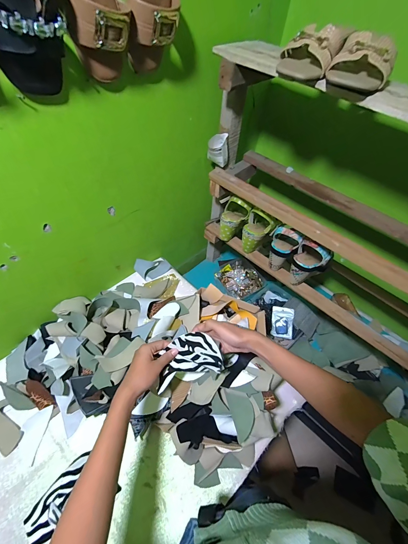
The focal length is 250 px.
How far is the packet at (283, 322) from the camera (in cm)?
84.4
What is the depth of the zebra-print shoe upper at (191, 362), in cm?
48.9
